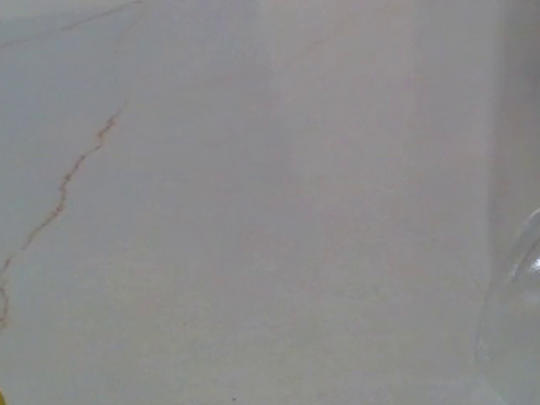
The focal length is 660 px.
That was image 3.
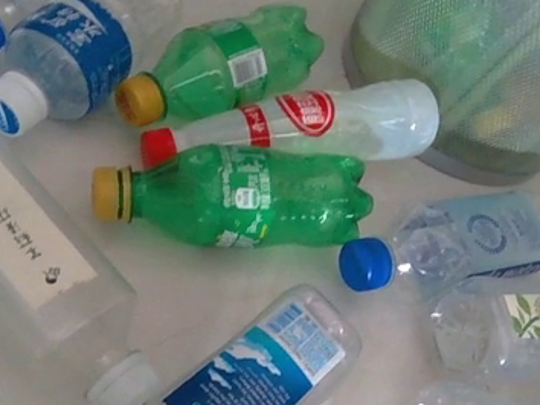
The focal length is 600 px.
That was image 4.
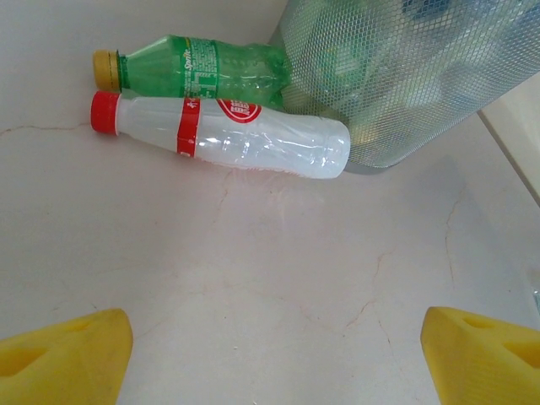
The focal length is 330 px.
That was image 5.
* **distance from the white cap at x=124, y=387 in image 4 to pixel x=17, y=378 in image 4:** 6.3 centimeters
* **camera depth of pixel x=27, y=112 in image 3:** 24.4 centimeters
